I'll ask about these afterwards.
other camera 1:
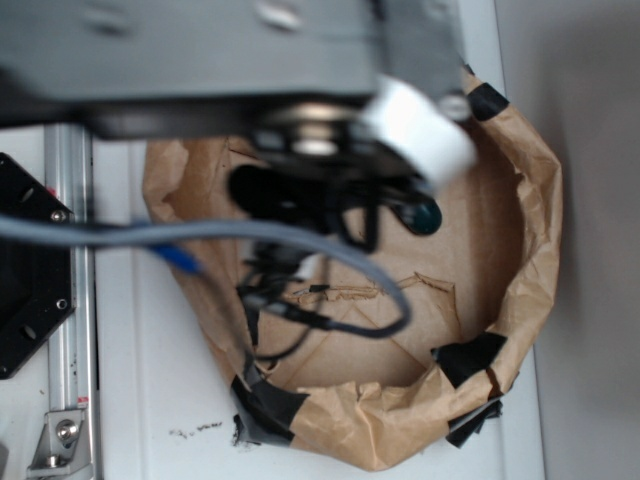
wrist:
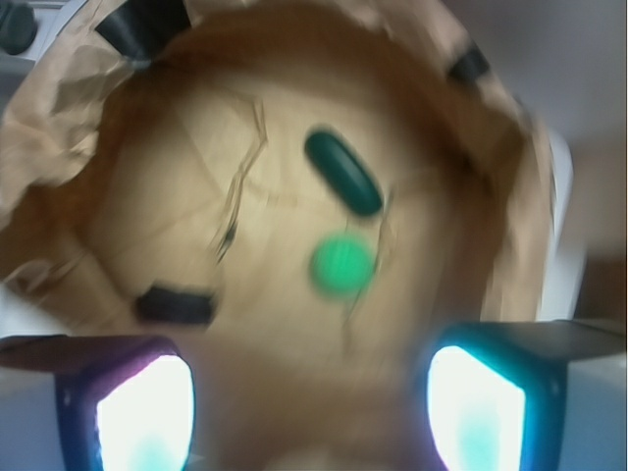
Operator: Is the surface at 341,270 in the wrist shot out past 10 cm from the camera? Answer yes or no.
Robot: yes
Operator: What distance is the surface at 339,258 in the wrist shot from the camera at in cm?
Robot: 26.4 cm
